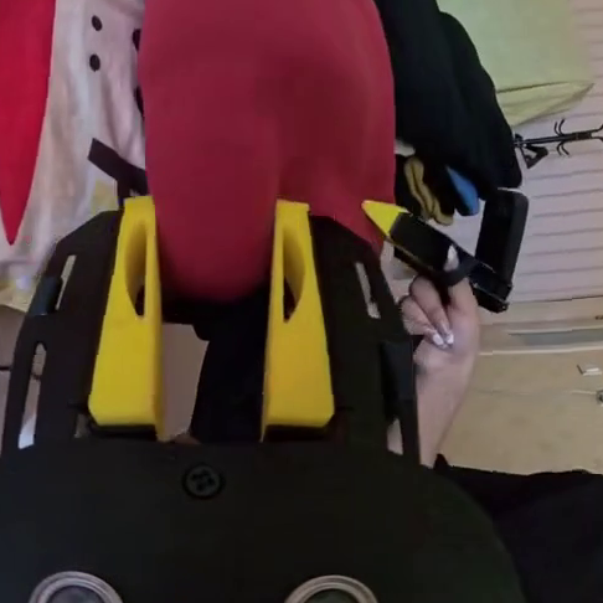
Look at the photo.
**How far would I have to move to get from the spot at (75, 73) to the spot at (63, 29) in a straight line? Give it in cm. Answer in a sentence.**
The 3D distance between the spot at (75, 73) and the spot at (63, 29) comes to 2.3cm.

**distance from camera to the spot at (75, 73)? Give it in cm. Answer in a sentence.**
The camera is separated from the spot at (75, 73) by 10.7cm.

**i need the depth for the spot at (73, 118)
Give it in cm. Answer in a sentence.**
The spot at (73, 118) is at a depth of 11.4cm.

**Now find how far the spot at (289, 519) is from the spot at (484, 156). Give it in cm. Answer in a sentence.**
The distance from the spot at (484, 156) to the spot at (289, 519) is 71.3cm.

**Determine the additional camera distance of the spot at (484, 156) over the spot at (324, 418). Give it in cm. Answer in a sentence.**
The range offset of the spot at (484, 156) beyond the spot at (324, 418) is 52.5cm.

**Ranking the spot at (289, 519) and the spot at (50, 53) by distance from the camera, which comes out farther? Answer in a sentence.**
Of the spot at (289, 519) and the spot at (50, 53), the one farther from the camera is the spot at (50, 53).

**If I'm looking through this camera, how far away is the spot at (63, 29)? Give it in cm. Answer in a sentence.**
From the viewpoint of this photo, the spot at (63, 29) is 9.6cm away.

